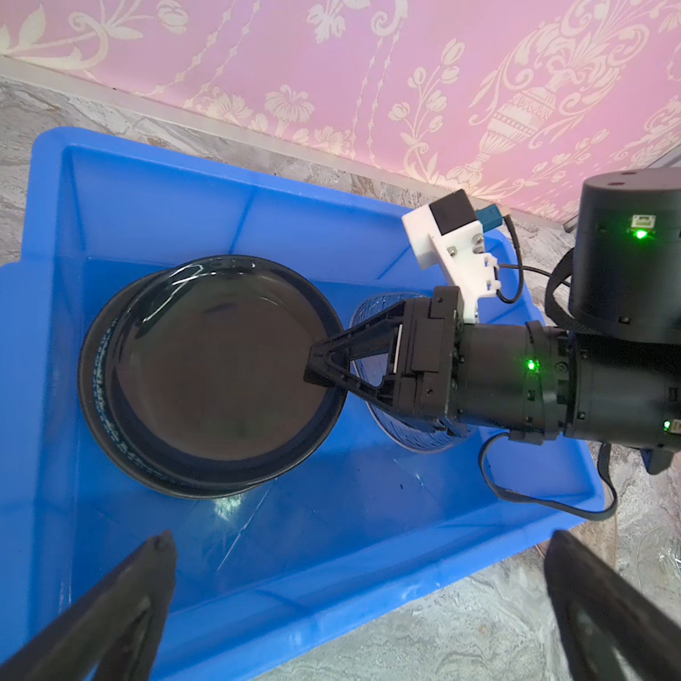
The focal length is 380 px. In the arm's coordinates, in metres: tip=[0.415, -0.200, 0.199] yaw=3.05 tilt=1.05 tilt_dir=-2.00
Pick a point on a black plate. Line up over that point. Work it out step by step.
Black plate: at (207, 415)
Where the gripper would land: (204, 556)
Offset right in the picture ≈ -0.017 m
Offset up in the picture ≈ 0.072 m
Picture right, in the arm's axes = (cos(yaw), sin(yaw)) = (cos(3.05), sin(3.05)) = (-0.996, 0.091)
Picture up, in the arm's axes = (-sin(yaw), cos(yaw)) = (-0.091, -0.996)
Move = offset right × picture right + offset up × picture up = -0.017 × (-0.996, 0.091) + 0.072 × (-0.091, -0.996) = (0.010, -0.073) m
Goal = tip + move = (0.415, -0.200) + (0.010, -0.073) = (0.425, -0.273) m
Distance to move = √(0.010² + (-0.073)²) = 0.074 m
Lined up already (within 0.02 m)? 0.074 ≥ 0.02, so no
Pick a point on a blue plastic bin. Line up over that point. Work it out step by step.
Blue plastic bin: at (377, 523)
Where the gripper would land: (204, 556)
Offset right in the picture ≈ 0.125 m
Offset up in the picture ≈ 0.020 m
Picture right, in the arm's axes = (cos(yaw), sin(yaw)) = (cos(3.05), sin(3.05)) = (-0.996, 0.091)
Picture up, in the arm's axes = (-sin(yaw), cos(yaw)) = (-0.091, -0.996)
Move = offset right × picture right + offset up × picture up = 0.125 × (-0.996, 0.091) + 0.020 × (-0.091, -0.996) = (-0.126, -0.009) m
Goal = tip + move = (0.415, -0.200) + (-0.126, -0.009) = (0.289, -0.209) m
Distance to move = √((-0.126)² + (-0.009)²) = 0.126 m
Lined up already (within 0.02 m)? 0.126 ≥ 0.02, so no
